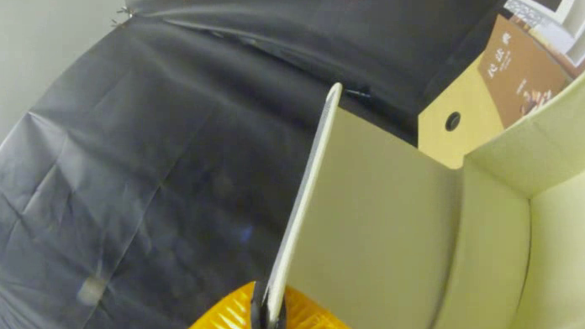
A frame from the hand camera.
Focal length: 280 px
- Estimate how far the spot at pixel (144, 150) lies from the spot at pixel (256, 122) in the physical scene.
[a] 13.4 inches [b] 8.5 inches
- [a] 13.4 inches
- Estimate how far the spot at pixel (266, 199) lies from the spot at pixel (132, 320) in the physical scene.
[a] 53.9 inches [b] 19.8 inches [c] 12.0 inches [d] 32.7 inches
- [b] 19.8 inches
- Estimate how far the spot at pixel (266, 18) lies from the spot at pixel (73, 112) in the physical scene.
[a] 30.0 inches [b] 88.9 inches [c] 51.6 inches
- [a] 30.0 inches
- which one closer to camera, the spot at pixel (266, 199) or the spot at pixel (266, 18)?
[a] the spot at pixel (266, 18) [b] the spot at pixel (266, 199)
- [b] the spot at pixel (266, 199)
